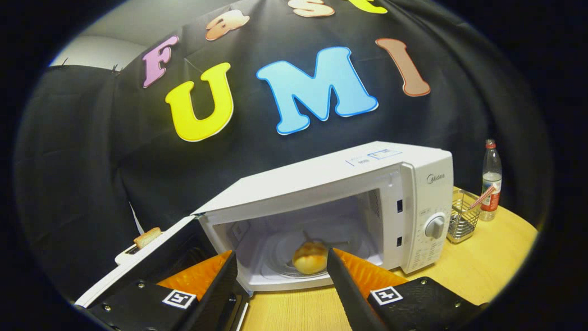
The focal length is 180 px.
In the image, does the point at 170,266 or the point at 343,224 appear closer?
the point at 170,266

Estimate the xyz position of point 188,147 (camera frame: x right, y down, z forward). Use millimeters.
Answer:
(-390, -85, 604)

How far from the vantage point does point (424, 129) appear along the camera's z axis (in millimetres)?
507

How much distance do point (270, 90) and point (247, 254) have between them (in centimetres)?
55.2

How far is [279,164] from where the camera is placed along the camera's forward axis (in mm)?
594

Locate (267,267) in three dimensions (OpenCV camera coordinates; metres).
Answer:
(-0.051, 0.228, 0.307)

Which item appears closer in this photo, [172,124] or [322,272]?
[322,272]

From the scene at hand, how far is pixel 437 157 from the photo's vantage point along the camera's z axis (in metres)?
0.17

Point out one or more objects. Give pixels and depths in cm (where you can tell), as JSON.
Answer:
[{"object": "door", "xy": [153, 257], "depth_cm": 12.5}, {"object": "bun", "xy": [310, 257], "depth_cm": 27.4}, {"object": "glass turntable", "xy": [277, 252]}, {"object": "wooden counter", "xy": [299, 325]}, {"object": "dial", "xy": [435, 226], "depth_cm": 18.4}, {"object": "wire basket", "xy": [464, 216]}]

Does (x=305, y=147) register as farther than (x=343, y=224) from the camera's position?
Yes

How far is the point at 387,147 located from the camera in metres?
0.33

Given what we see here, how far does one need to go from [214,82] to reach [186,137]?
26.1 cm

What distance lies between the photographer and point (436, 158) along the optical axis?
17.2 centimetres

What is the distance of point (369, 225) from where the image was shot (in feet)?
1.02

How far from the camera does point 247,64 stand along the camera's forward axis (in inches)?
22.10

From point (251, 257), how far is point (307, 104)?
1.673 ft

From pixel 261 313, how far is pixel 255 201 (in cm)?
24.7

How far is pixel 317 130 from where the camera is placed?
56.7 centimetres
